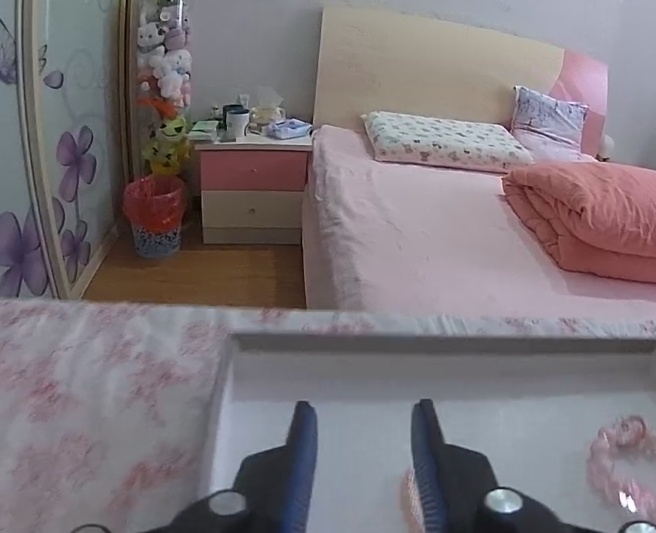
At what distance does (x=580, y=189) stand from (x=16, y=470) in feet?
4.090

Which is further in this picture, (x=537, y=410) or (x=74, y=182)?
(x=74, y=182)

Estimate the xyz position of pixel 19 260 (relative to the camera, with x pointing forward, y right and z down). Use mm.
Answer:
(1178, -934, -37)

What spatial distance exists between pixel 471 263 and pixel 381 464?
93.1 cm

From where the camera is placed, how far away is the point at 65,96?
134.5 centimetres

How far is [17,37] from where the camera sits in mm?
984

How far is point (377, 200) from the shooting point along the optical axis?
1371 millimetres

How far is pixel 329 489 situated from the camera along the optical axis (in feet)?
0.703

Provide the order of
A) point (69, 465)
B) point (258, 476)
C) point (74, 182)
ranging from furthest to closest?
point (74, 182)
point (69, 465)
point (258, 476)

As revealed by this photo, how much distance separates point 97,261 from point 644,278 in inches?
76.64

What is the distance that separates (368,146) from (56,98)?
3.935ft

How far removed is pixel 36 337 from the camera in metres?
0.296

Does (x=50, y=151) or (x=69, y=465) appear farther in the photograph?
(x=50, y=151)

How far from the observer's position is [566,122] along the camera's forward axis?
76.29 inches

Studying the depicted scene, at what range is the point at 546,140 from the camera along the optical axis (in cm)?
193.2

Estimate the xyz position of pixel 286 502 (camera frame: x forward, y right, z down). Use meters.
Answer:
(0.079, -0.008, 0.044)

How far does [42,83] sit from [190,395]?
137.7 centimetres

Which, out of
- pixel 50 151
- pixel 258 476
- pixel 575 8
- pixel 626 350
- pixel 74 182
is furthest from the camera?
pixel 575 8

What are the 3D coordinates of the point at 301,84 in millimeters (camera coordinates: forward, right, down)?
(2001, -131, -829)

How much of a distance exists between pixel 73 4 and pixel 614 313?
75.36 inches

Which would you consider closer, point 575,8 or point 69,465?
point 69,465

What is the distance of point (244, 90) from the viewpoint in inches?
78.29

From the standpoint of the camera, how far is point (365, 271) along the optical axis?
103.2cm
